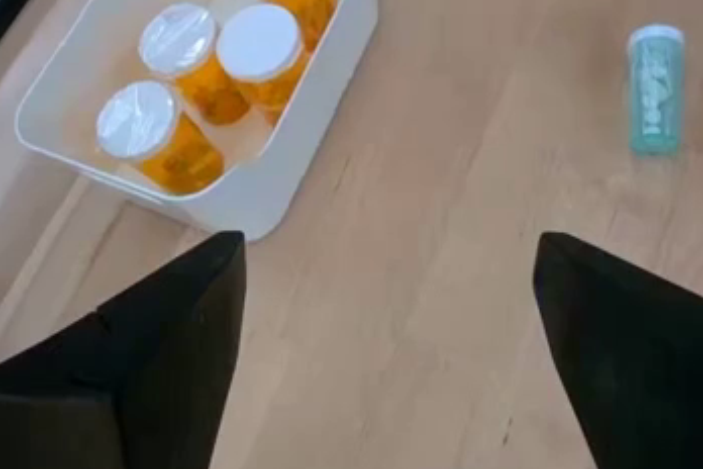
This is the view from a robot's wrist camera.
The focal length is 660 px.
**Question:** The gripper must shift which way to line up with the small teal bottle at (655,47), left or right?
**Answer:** right

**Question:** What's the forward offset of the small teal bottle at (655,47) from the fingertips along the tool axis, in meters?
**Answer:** 0.237

